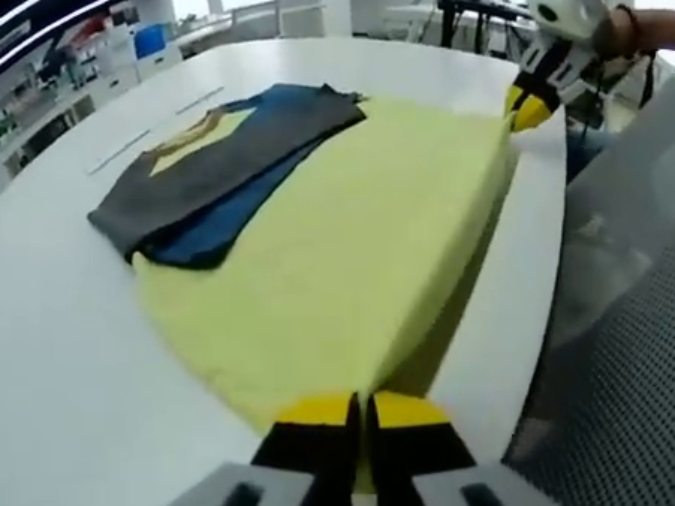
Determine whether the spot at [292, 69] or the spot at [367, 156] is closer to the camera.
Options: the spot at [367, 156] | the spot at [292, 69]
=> the spot at [367, 156]
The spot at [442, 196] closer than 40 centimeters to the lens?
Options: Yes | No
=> Yes
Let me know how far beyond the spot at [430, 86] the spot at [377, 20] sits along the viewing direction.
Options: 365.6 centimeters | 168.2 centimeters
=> 365.6 centimeters
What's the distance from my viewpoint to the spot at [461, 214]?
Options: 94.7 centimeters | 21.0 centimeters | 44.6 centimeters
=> 21.0 centimeters
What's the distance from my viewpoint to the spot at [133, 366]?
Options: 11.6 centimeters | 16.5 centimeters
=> 16.5 centimeters
